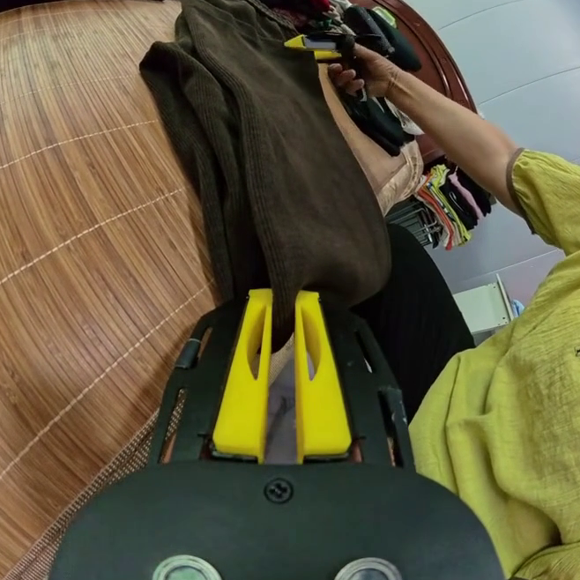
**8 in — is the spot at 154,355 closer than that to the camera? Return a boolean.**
true

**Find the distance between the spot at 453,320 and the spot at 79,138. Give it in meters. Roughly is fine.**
0.55 m

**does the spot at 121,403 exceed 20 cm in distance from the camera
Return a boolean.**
false

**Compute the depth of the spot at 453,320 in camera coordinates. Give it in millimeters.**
396 mm

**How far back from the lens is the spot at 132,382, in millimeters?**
109 mm

